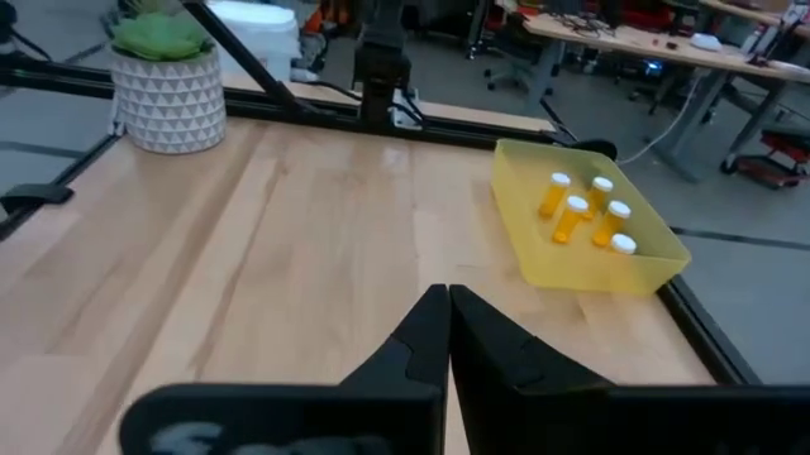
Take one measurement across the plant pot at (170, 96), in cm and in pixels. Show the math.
True span: about 12.1 cm
Opposite edges: (167, 63), (169, 154)
Apparent span = sqrt((169 - 167)^2 + (154 - 63)^2) = 91 px
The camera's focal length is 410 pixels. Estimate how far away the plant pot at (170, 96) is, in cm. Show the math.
Distance from the camera = focal length * true span / apparent span = 410 * 12.1 / 91 = 54.5 cm
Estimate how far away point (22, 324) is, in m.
0.338
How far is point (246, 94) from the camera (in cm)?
70.2
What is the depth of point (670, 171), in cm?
291.1
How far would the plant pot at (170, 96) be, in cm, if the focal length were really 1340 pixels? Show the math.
Distance from the camera = focal length * true span / apparent span = 1340 * 12.1 / 91 = 178.2 cm
